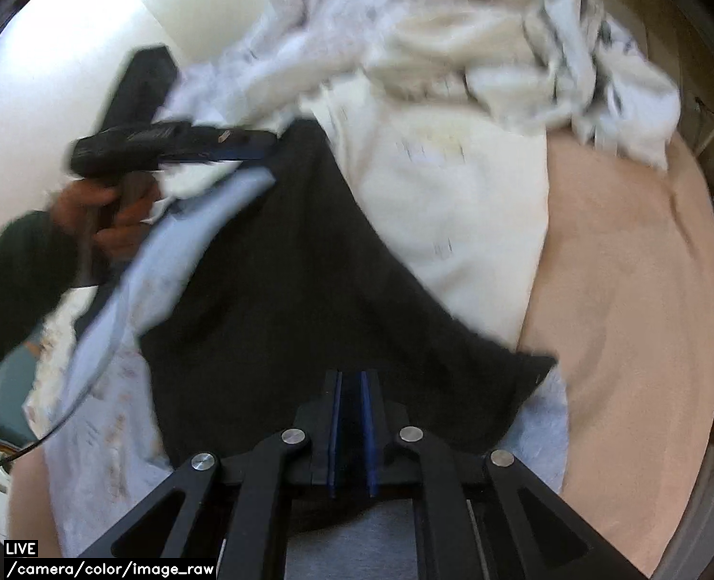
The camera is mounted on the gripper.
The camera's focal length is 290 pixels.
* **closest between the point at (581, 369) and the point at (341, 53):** point at (581, 369)
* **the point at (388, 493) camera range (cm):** 6
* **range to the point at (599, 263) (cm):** 10
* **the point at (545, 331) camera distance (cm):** 10
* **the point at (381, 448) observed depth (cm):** 7
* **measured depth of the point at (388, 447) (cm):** 7
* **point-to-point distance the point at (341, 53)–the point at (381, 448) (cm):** 54
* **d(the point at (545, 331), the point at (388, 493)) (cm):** 9
